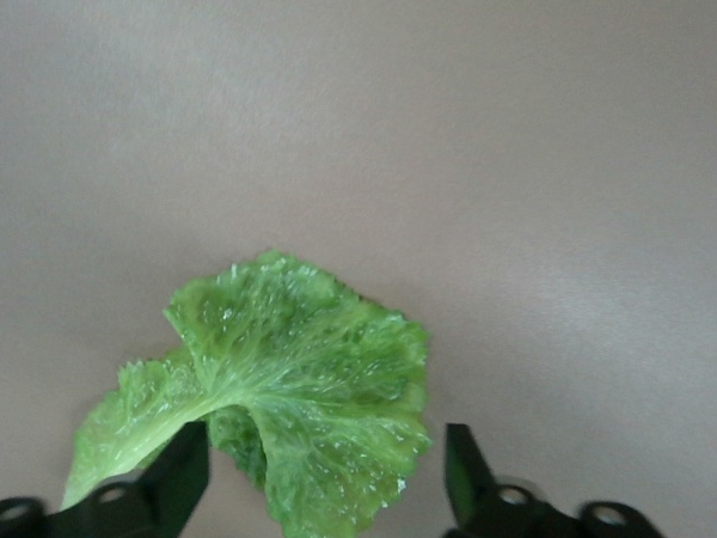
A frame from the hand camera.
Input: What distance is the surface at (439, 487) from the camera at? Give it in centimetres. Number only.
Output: 22.7
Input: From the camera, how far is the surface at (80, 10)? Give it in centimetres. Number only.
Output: 19.4
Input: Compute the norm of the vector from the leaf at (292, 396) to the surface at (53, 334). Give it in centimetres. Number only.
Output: 11.5
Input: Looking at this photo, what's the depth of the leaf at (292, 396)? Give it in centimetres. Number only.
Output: 19.9
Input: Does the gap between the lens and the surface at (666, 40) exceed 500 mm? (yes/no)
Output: no
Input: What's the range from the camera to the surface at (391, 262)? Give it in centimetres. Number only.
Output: 21.3
